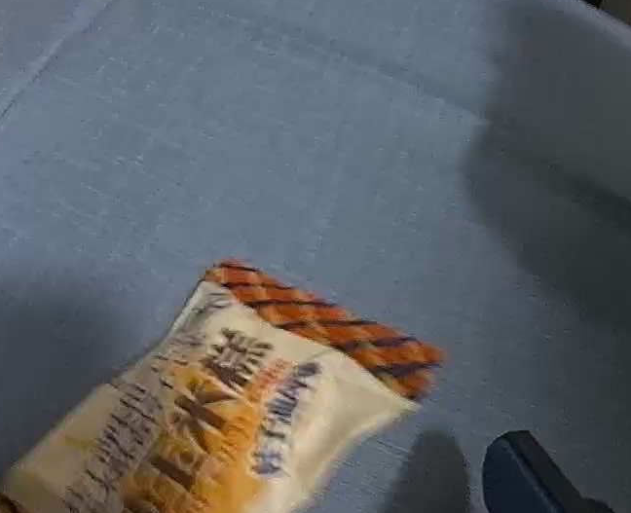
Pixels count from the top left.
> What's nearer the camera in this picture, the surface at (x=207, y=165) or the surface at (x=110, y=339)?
surface at (x=110, y=339)
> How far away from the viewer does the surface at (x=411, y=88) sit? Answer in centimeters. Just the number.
18.9
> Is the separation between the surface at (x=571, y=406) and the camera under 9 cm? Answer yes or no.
no
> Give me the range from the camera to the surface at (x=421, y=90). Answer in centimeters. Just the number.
18.9
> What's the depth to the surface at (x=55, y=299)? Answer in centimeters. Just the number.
13.0
